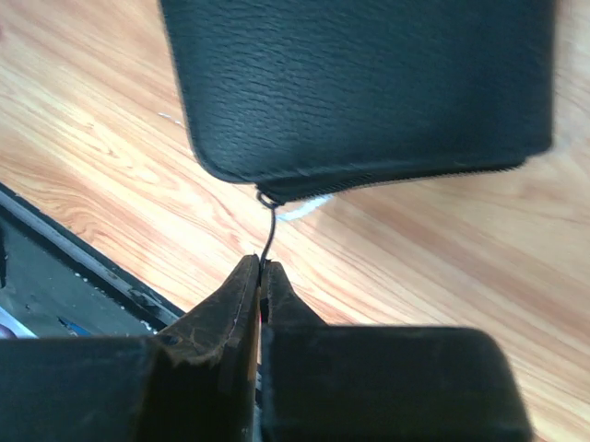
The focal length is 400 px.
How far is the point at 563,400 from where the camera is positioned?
0.158 m

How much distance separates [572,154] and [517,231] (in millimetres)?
30

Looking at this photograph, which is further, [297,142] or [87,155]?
[87,155]

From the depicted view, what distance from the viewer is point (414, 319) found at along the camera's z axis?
0.173 metres

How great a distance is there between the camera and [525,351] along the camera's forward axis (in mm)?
156

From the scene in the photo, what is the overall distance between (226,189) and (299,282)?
0.057 m

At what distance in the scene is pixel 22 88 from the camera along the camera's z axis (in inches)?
8.91

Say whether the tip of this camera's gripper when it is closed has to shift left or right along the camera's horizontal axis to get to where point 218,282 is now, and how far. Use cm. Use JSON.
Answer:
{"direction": "left", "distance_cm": 3.1}

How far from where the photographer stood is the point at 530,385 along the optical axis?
16.1 centimetres

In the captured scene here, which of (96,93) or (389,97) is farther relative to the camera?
(96,93)

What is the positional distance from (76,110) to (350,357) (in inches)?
9.12

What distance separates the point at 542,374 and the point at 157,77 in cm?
20.5

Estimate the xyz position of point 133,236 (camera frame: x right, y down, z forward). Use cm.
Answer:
(-9.9, 0.9, 23.7)

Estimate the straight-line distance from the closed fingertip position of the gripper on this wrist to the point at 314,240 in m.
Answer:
0.037

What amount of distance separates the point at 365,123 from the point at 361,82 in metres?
0.012

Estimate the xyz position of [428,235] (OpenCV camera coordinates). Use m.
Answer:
(0.051, 0.005, 0.154)

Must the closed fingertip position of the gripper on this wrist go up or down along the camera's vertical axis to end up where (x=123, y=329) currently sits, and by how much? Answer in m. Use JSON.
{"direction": "down", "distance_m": 0.064}

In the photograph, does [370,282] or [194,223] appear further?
[194,223]

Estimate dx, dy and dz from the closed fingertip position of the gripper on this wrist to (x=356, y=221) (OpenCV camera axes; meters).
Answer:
(0.038, -0.017, 0.016)

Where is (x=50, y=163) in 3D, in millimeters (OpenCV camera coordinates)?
(-157, -37, 244)

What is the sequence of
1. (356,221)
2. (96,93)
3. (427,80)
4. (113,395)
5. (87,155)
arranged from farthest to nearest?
(87,155) > (96,93) > (356,221) > (427,80) > (113,395)

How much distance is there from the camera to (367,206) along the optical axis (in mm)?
160

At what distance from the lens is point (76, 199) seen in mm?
248

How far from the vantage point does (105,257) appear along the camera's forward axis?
270 mm

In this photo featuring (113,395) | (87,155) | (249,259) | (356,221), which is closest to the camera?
(113,395)

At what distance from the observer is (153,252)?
0.768 feet

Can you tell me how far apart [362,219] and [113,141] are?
0.463 feet
